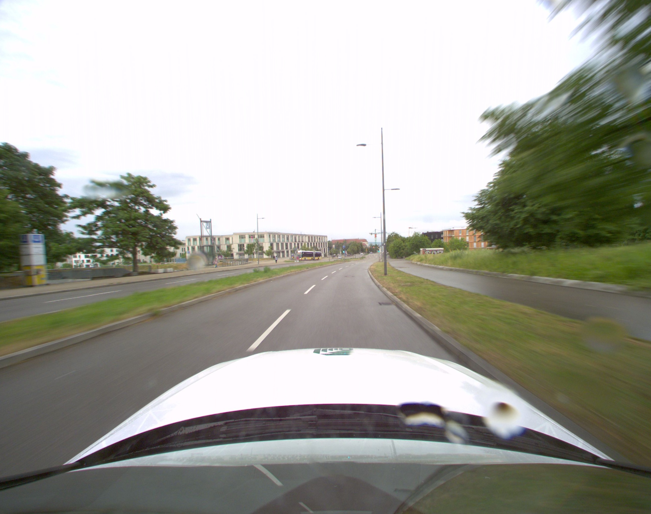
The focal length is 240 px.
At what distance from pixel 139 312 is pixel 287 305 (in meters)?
3.85

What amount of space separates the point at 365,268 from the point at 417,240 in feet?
136

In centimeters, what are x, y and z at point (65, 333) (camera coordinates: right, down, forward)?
(-489, 142, 450)

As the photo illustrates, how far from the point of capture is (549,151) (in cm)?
248

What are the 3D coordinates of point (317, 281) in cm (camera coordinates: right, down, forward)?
(-76, 156, 1505)

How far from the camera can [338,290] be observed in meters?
10.8

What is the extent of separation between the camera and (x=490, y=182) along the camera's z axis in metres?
2.82

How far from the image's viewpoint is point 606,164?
2.56 metres

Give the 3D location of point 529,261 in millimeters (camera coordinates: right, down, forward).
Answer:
(9628, 282, 11762)

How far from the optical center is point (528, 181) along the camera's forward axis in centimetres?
239

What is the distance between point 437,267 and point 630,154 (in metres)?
21.2

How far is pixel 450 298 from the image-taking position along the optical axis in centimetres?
764

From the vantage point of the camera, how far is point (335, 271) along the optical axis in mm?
24327

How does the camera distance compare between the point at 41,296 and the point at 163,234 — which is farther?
the point at 163,234

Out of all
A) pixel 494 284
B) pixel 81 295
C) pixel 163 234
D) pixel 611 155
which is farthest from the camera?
pixel 163 234

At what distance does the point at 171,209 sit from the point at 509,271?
32.5 m

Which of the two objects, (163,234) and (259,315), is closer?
(259,315)

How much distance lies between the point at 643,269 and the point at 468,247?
49.6ft

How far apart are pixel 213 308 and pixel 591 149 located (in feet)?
27.0

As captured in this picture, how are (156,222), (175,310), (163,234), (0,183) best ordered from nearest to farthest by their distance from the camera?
(175,310) < (0,183) < (156,222) < (163,234)

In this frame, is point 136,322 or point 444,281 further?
point 444,281

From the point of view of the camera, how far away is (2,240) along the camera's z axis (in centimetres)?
1621

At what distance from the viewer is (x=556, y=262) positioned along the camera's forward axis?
1036 cm
